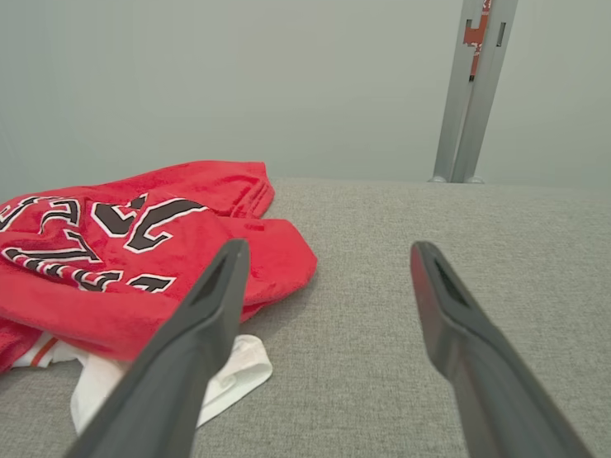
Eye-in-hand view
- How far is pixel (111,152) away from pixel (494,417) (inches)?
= 31.8
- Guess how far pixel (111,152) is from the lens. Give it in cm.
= 74.9
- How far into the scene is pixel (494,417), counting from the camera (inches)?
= 2.5
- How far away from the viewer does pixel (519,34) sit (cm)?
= 60.2
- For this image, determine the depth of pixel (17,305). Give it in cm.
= 21.1
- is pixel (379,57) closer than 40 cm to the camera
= No.
